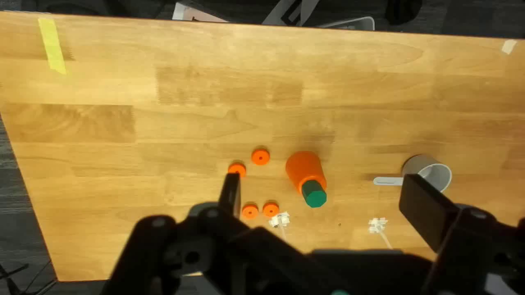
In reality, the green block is 36 millimetres wide.
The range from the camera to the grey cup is 669 millimetres.
